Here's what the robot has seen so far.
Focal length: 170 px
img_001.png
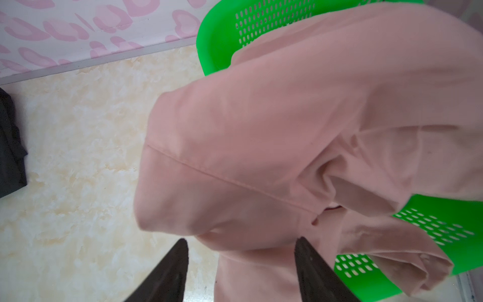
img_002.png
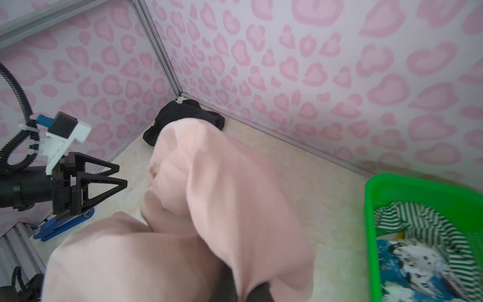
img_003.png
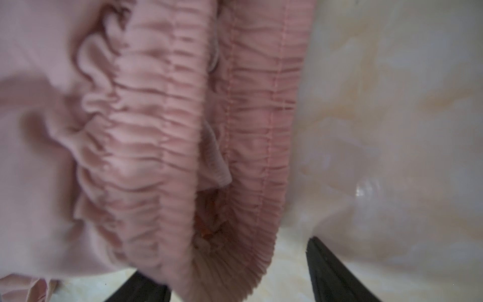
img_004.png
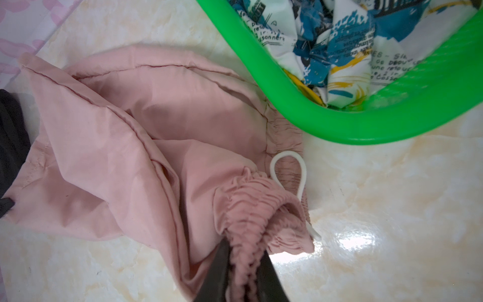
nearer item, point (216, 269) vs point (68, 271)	point (216, 269)
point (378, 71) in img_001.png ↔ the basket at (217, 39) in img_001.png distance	8.7 inches
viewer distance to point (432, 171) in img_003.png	2.8 inches
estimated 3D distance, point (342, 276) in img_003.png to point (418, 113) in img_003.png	2.7 inches
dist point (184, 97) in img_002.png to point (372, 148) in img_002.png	30.8 inches
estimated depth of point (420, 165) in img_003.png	2.9 inches
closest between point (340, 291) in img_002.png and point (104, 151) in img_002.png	point (340, 291) in img_002.png
